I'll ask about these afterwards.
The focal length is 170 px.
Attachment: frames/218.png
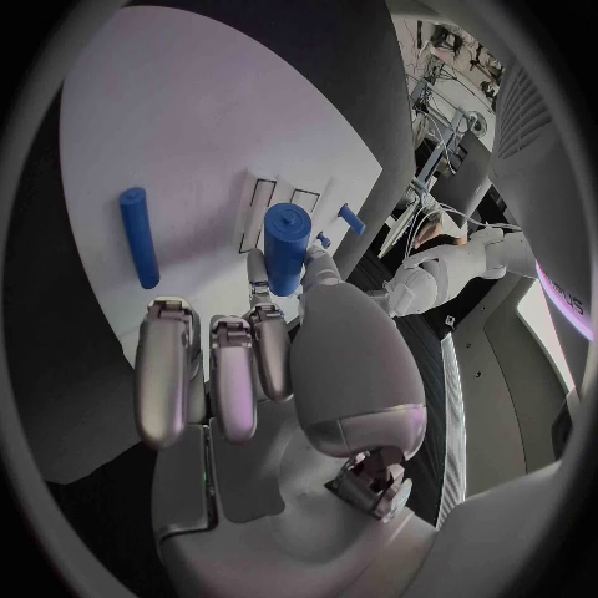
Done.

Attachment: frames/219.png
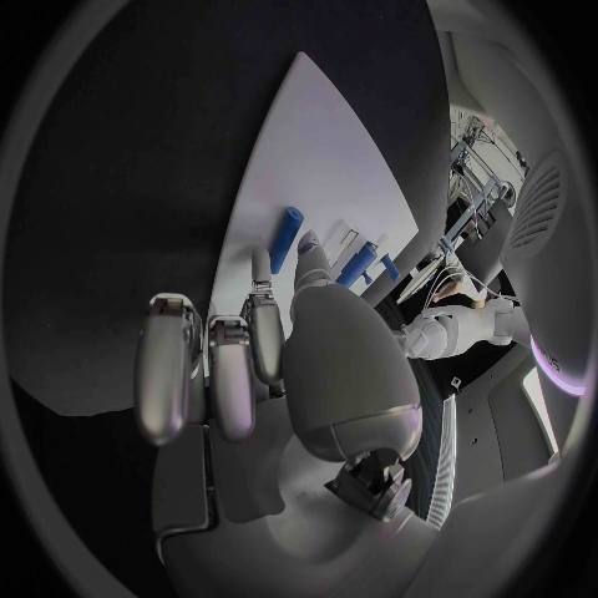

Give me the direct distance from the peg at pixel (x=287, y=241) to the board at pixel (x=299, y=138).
About 5.9 centimeters apart.

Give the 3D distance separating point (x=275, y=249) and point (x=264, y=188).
Roughly 4.1 centimeters in a straight line.

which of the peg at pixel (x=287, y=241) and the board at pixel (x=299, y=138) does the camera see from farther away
The peg, it's more distant.

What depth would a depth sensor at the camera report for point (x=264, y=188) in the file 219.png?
It's roughly 10.1 centimeters from the lens.

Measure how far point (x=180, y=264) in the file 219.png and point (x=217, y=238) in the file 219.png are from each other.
3.5 centimeters or so.

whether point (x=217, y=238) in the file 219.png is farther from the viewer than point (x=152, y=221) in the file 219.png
yes

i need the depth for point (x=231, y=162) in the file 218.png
Looks like 9.0 centimeters.

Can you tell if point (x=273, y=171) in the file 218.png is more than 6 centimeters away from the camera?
yes

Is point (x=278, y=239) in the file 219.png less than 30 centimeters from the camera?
yes

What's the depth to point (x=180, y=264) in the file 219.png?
Around 11.3 centimeters.

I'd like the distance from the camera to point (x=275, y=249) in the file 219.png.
Roughly 13.1 centimeters from the viewpoint.

